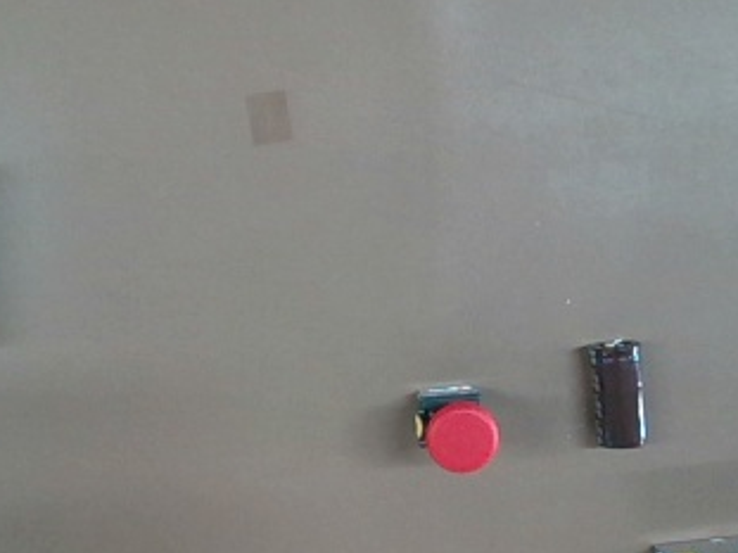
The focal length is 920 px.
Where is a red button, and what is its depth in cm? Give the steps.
Position in the image: (463, 440)
Edges: (425, 436), (499, 436)
Apparent size = 499 - 425 = 74 px
Real size ≈ 3.9 cm
Distance from the camera = focal length · real size / apparent size = 920 · 3.9 / 74 = 48.5 cm
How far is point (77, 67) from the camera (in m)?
0.551
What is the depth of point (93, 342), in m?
0.571
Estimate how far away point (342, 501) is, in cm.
57.8
